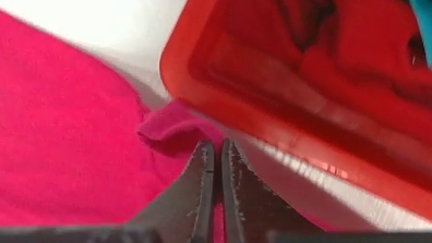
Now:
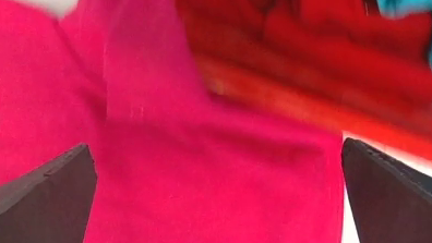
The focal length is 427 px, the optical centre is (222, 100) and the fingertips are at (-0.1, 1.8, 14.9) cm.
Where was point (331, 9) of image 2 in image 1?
[370, 55]
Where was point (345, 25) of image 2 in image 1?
[388, 74]
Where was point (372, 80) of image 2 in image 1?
[414, 136]
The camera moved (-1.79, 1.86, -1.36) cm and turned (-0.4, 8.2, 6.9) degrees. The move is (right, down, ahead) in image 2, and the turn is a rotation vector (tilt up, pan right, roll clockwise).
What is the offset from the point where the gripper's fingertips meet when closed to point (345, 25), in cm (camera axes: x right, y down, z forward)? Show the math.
In image 1: (388, 74)
Lens distortion: small
Without the rotation = (388, 74) rotated by (0.4, -8.2, -6.9) degrees = (317, 57)
Disparity in y = 57 - 25 = 32 px
Pixels from centre = 57 - 100 = -43 px
Depth = (focal length × move down - pixels from centre × move ahead) / disparity = (427 × 1.86 - (-43) × (-1.36)) / 32 = (794.22 - 58.48) / 32 = 735.74 / 32 = 23.0 cm
Right of the camera = (x - centre x) × depth / focal length = (345 - 222) × 23.0 / 427 = 6.6 cm
Down from the camera = (y - centre y) × depth / focal length = (25 - 100) × 23.0 / 427 = -4.0 cm
From the fingertips = (right, down, depth) - fingertips = (6.6, -4.0, 23.0) - (-0.1, 1.8, 14.9) = (6.7, -5.8, 8.1) cm
Between the fingers? no
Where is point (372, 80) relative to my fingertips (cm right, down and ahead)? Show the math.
In image 1: (414, 136)
Lens distortion: small
Without the rotation = (414, 136) rotated by (0.4, -8.2, -6.9) degrees = (347, 113)
Disparity in y = 113 - 80 = 33 px
Pixels from centre = 113 - 100 = 13 px
Depth = (focal length × move down - pixels from centre × move ahead) / disparity = (427 × 1.86 - 13 × (-1.36)) / 33 = (794.22 - (-17.68)) / 33 = 811.9 / 33 = 24.6 cm
Right of the camera = (x - centre x) × depth / focal length = (372 - 222) × 24.6 / 427 = 8.6 cm
Down from the camera = (y - centre y) × depth / focal length = (80 - 100) × 24.6 / 427 = -1.2 cm
From the fingertips = (right, down, depth) - fingertips = (8.6, -1.2, 24.6) - (-0.1, 1.8, 14.9) = (8.7, -3.0, 9.7) cm
Between the fingers? no
